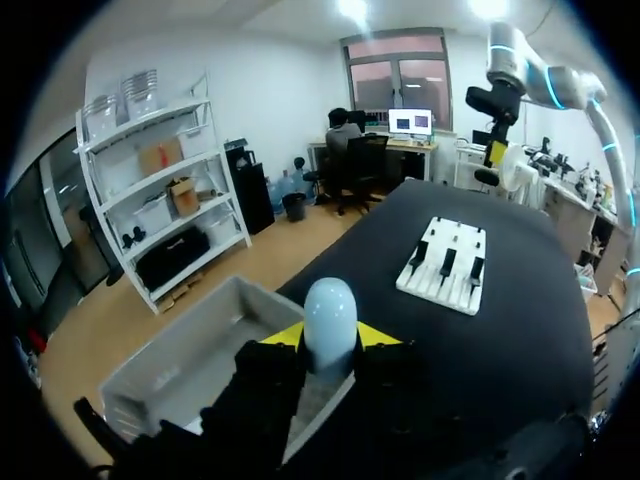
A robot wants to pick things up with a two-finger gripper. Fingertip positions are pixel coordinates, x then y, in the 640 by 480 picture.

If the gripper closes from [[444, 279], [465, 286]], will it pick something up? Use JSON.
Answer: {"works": false, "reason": "finger_hits_object"}

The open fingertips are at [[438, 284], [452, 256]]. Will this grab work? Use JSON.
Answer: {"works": true}

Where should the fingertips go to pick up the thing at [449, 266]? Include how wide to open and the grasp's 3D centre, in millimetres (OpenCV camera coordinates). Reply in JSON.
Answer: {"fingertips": [[436, 266], [456, 272]], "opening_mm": 41, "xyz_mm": [218, 47, 347]}

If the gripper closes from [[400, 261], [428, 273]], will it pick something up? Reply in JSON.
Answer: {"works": true}

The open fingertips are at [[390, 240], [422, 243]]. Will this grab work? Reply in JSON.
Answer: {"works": false, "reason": "misses"}

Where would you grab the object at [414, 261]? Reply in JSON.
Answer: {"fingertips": [[408, 258], [428, 264]]}

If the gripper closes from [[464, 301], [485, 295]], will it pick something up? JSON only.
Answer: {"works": false, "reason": "misses"}

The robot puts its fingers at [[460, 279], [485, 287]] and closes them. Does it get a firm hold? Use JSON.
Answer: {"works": true}

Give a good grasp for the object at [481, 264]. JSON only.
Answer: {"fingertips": [[460, 267], [489, 272]]}

